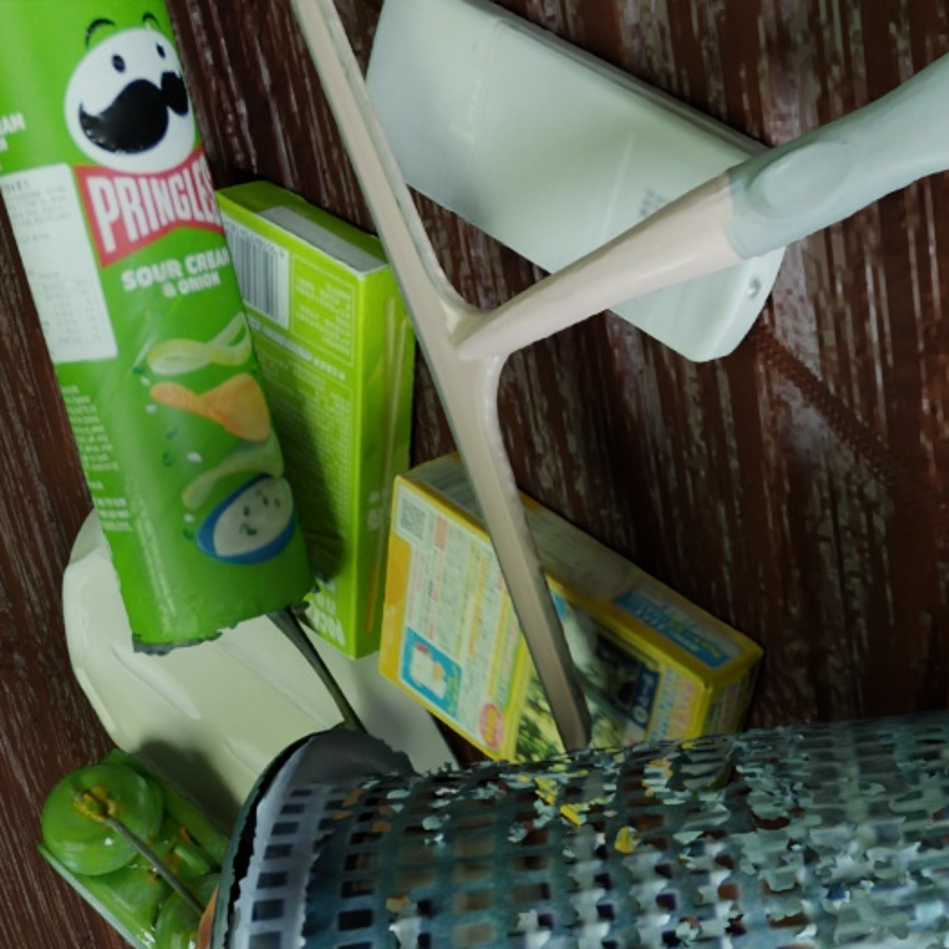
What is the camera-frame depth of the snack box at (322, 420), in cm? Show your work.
Edges: (274, 184), (367, 656)
Actual size across the view: about 17.5 cm
Apparent size = sqrt((367 - 274)^2 + (656 - 184)^2) = 481 px
Focal length: about 1660 px
Distance = focal length * actual size / apparent size = 1660 * 17.5 / 481 = 60.4 cm
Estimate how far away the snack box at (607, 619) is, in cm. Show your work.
Edges: (393, 489), (746, 716)
Actual size across the view: about 13.9 cm
Apparent size = sqrt((746 - 393)^2 + (716 - 489)^2) = 420 px
Distance = focal length * actual size / apparent size = 1660 * 13.9 / 420 = 54.9 cm
